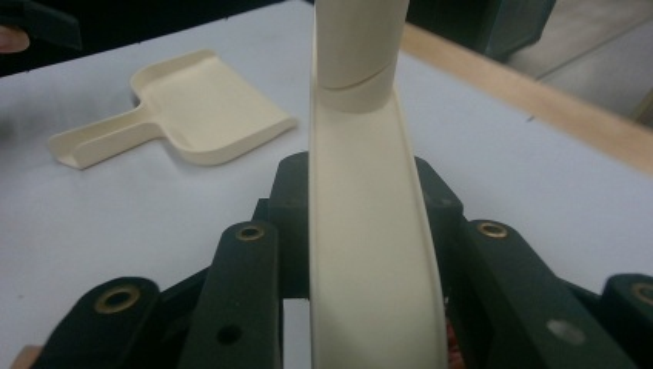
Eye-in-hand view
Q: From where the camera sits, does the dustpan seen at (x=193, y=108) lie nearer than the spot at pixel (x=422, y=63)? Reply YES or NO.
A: YES
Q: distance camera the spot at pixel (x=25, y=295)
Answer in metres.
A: I'd say 0.202 m.
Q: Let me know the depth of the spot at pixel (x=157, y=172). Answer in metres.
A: Somewhere near 0.272 m.
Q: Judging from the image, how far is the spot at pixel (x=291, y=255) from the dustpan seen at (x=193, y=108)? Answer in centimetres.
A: Just about 29.4 cm.
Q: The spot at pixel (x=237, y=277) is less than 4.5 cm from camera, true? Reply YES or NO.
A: NO
